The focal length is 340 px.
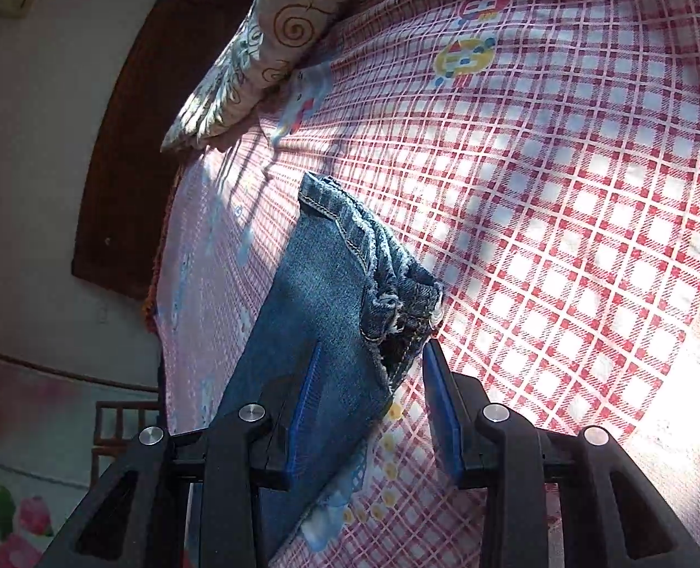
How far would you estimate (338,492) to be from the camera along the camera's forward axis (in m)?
0.187

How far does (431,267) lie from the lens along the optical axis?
155 mm

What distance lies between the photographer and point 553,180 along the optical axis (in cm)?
10.8

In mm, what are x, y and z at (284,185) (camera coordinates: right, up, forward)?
(-68, 101, 337)

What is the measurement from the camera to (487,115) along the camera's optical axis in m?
0.135

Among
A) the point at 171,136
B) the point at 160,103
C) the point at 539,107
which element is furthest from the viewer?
the point at 160,103

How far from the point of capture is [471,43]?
142mm

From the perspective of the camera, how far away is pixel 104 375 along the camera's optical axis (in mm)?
1932

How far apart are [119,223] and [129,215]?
0.086 meters

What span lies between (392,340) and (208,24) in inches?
81.10

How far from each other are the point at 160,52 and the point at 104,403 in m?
2.010

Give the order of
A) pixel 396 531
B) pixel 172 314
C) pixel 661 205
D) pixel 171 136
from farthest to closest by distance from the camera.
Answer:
pixel 171 136 → pixel 172 314 → pixel 396 531 → pixel 661 205

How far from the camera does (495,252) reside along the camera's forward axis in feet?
0.407

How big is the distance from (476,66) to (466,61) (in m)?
0.010

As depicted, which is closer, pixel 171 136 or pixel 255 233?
pixel 255 233

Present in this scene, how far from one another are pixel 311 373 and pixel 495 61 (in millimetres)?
163

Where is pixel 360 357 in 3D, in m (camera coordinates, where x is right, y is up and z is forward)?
(0.005, -0.038, 0.172)

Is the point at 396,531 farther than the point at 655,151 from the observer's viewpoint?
Yes

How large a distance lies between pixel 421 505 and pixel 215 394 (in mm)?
402

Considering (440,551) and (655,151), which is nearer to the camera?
(655,151)

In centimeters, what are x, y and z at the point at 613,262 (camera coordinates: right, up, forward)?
(8.4, 0.6, 8.5)

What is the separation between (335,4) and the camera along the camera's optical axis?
0.282 metres

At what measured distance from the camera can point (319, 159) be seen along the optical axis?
0.274 meters
